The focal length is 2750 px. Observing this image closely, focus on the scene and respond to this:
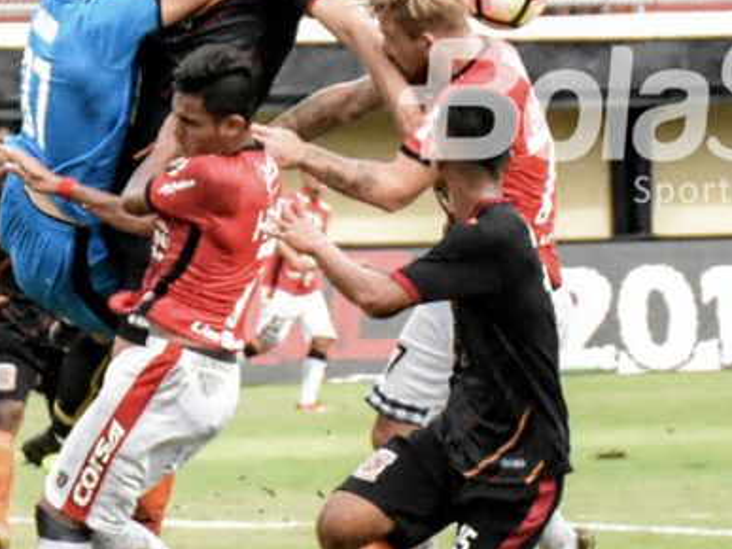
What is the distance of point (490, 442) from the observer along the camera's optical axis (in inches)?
347

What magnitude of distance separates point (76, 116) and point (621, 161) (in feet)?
71.3

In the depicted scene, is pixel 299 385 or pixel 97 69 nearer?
pixel 97 69

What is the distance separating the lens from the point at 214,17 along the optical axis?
947 cm

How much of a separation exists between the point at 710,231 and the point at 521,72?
868 inches

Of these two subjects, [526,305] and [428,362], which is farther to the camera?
[428,362]

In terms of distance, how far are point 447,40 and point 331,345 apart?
55.3 feet

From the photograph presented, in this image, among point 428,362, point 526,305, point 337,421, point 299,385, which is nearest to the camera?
point 526,305

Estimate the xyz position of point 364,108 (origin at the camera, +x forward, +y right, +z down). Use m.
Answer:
(9.67, -0.01, -0.58)

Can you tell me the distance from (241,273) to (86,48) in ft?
3.07

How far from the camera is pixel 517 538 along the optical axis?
877 centimetres

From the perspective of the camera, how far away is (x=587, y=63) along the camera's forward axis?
28274 mm

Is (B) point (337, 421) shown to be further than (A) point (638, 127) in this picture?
No

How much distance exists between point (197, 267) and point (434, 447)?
101cm

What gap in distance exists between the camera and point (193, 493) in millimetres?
16682

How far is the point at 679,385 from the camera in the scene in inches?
988

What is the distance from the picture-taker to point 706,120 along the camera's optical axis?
31.2 metres

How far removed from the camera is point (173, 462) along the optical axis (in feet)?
30.9

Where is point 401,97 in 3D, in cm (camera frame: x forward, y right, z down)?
(916, 12, -59)

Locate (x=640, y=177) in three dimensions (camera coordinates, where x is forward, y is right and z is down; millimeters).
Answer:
(30800, 3059, -1087)

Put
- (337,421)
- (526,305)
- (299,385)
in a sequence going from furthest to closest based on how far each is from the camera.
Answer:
(299,385), (337,421), (526,305)

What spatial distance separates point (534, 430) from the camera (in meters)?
8.80

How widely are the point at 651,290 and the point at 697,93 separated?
3040mm
